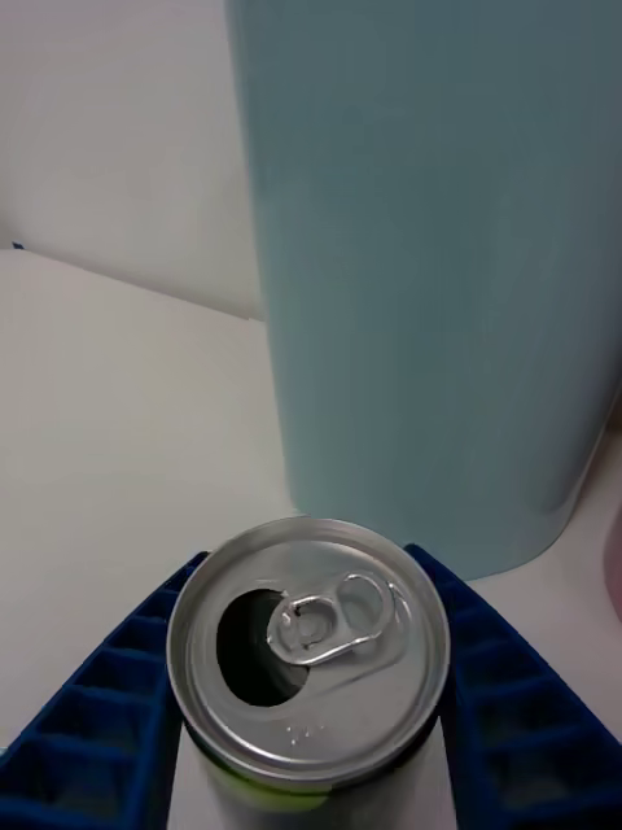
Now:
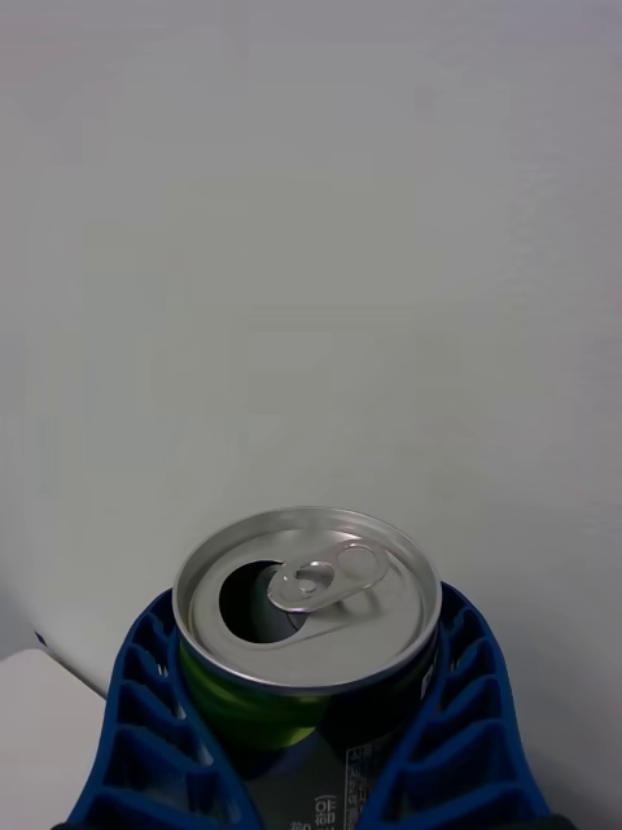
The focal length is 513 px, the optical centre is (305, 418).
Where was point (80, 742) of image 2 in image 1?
[72, 292]
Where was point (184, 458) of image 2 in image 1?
out of view
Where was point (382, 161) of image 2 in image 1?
out of view
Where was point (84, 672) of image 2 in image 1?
[71, 256]
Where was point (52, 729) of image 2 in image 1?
[40, 287]
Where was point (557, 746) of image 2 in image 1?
out of view
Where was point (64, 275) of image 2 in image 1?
out of view
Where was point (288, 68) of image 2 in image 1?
out of view
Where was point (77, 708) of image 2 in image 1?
[65, 277]
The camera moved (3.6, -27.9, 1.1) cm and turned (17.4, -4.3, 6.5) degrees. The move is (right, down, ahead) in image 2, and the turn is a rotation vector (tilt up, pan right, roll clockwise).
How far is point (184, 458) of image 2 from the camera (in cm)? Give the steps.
Same point in image 1: out of view, so can't triangulate
Estimated depth ≈ 30.4 cm
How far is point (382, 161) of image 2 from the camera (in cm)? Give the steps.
Same point in image 1: out of view, so can't triangulate
Estimated depth ≈ 16.7 cm
